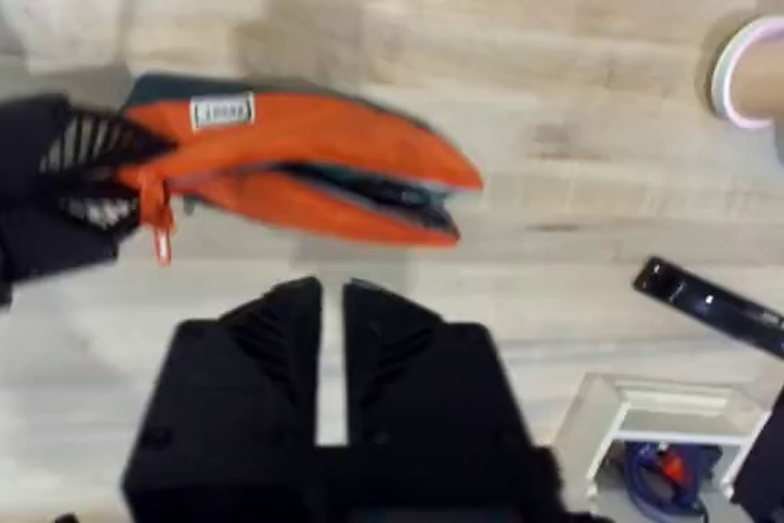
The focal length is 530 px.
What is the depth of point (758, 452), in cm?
59.8
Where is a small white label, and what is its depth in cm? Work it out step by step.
Pixel: (227, 109)
Endpoints: (190, 114), (255, 106)
Apparent size = √((255 − 190)² + (114 − 106)²) = 65 px
Real size ≈ 3.8 cm
Distance = focal length × real size ÷ apparent size = 530 × 3.8 ÷ 65 = 31.0 cm
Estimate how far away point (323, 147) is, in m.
0.308
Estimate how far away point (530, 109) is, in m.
0.393
